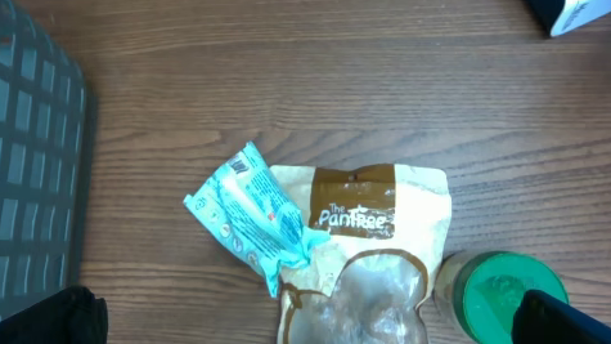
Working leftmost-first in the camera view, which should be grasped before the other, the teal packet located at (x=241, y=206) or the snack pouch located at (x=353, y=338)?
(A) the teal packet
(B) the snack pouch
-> (A)
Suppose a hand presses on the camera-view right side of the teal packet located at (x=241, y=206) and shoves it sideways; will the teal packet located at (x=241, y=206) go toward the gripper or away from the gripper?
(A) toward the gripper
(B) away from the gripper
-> (B)
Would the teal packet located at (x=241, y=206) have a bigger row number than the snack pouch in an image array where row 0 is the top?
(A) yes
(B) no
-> (B)
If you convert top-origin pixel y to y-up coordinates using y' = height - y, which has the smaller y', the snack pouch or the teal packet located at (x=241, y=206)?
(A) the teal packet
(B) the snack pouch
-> (B)
